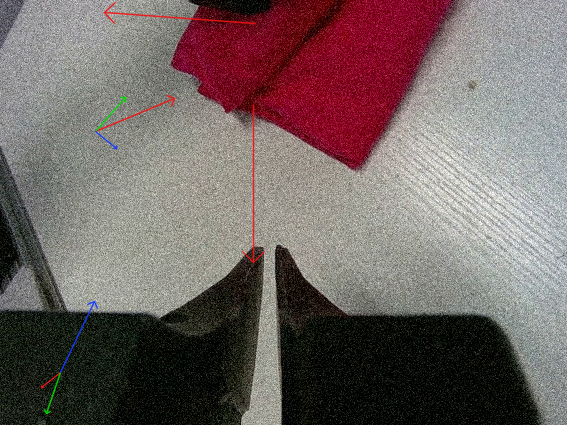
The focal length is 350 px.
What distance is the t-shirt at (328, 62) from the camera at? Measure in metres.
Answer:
The depth is 0.268 metres.
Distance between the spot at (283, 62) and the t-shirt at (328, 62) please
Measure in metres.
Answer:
Somewhere around 0.045 metres.
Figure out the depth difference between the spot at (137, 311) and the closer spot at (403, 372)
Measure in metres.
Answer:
I'd say 0.357 metres.
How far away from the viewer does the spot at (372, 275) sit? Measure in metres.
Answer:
Around 0.267 metres.
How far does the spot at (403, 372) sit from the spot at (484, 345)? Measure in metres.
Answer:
About 0.008 metres.
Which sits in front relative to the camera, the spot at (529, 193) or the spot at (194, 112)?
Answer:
It's the spot at (529, 193).
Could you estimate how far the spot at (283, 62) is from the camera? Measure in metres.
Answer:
Approximately 0.294 metres.
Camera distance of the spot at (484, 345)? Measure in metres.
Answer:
It's roughly 0.032 metres from the lens.
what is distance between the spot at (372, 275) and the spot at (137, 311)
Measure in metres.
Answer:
Roughly 0.270 metres.
